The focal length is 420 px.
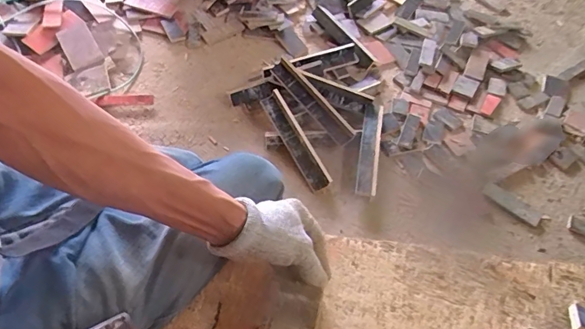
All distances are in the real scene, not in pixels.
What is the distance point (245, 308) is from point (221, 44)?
1.573 meters

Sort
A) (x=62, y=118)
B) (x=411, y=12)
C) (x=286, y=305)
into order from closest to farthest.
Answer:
(x=62, y=118) → (x=286, y=305) → (x=411, y=12)

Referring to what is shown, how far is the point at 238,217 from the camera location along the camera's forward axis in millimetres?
420

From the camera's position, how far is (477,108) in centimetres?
165.2

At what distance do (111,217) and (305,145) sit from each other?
1.041m

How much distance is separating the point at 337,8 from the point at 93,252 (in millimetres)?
1780

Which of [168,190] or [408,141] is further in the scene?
[408,141]

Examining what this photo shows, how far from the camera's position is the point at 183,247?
18.72 inches

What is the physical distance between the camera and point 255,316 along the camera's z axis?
1.684ft

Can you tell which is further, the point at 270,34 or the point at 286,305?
the point at 270,34

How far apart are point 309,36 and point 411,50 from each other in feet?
1.442

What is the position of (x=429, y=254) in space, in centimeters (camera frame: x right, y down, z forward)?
(18.2, 12.1, 57.8)

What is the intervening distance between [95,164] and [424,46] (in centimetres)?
171.2

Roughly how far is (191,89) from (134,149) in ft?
4.678

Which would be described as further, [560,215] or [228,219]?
[560,215]

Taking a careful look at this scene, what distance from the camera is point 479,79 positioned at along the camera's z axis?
5.645 ft

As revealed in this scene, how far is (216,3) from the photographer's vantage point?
203.6 centimetres

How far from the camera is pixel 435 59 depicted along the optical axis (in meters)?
1.761

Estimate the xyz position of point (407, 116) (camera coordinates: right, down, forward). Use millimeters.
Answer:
(429, -180, 1626)

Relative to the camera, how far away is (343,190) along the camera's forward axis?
1.419 metres

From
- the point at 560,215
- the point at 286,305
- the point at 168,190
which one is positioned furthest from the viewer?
the point at 560,215

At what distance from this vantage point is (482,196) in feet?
4.653

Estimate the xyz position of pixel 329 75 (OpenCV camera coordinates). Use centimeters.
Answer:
(14.7, -36.1, 174.4)
